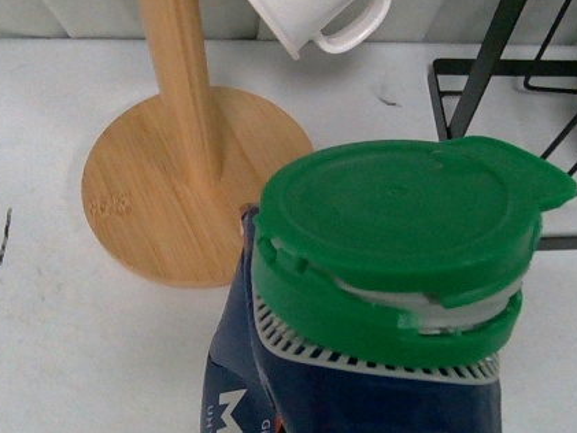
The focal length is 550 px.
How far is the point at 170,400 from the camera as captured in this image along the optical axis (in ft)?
0.811

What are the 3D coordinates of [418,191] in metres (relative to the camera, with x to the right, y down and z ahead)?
(0.018, -0.004, 0.076)

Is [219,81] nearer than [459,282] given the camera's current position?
No

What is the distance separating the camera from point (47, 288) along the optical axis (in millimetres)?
271

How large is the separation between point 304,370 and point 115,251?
22.1cm

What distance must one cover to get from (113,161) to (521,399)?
0.238 metres

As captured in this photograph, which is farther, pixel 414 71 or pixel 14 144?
pixel 414 71

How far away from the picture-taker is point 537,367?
0.863ft

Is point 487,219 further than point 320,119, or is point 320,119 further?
point 320,119

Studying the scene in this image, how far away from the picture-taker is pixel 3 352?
25.4 centimetres

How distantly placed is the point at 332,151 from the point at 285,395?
38mm

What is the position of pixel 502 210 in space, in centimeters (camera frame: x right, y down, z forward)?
(2.8, -0.1, 7.2)

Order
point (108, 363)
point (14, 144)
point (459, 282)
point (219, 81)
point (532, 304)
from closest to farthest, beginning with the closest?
point (459, 282)
point (108, 363)
point (532, 304)
point (14, 144)
point (219, 81)

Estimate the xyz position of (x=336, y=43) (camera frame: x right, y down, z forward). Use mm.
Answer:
(21, -75, 239)

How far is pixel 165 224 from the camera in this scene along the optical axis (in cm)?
27.8

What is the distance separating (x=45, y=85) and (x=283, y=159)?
15.9 centimetres

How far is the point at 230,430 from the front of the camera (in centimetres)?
12.3

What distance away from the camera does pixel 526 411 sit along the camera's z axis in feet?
0.828

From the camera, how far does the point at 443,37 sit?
363 mm

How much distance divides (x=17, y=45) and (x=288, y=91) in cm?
17.9

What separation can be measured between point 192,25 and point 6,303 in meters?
0.168

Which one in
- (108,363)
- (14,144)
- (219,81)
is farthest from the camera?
(219,81)

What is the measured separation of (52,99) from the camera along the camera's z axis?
0.332m
